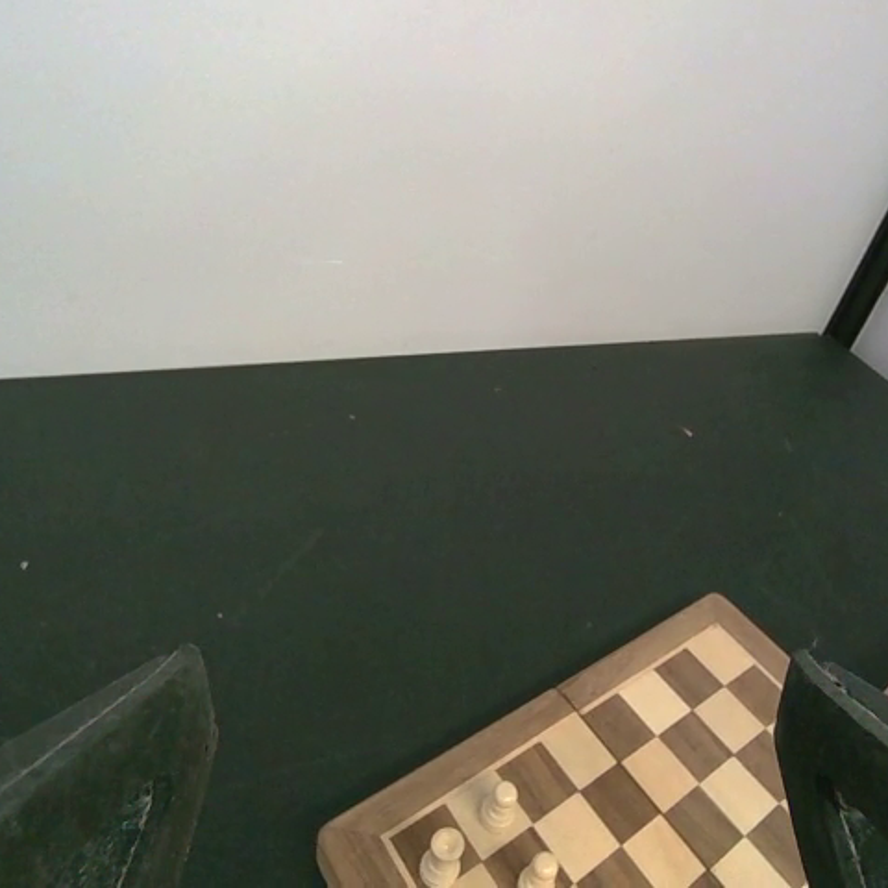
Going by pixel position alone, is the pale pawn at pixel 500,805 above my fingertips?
No.
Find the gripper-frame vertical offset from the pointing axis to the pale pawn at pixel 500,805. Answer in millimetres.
Go 211 mm down.
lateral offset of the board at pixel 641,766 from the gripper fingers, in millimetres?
For the board at pixel 641,766: 72 mm right.
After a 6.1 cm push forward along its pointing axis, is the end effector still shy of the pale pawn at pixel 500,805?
Yes.
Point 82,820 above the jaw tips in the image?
No.
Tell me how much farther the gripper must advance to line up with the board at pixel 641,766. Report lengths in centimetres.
The board at pixel 641,766 is 19.2 cm ahead.
